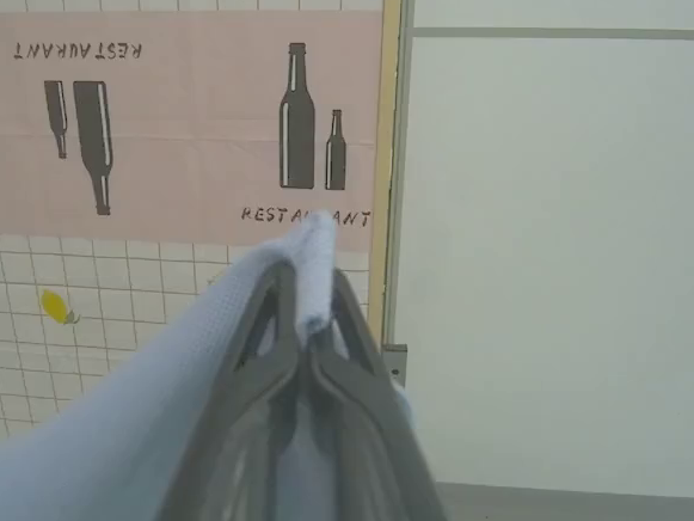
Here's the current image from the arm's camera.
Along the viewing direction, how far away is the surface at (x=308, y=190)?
776 mm or so.
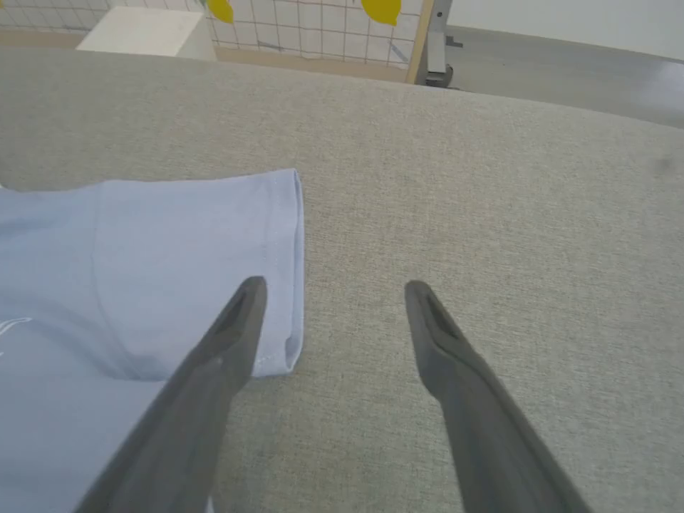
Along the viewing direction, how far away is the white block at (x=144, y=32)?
703 mm or so.
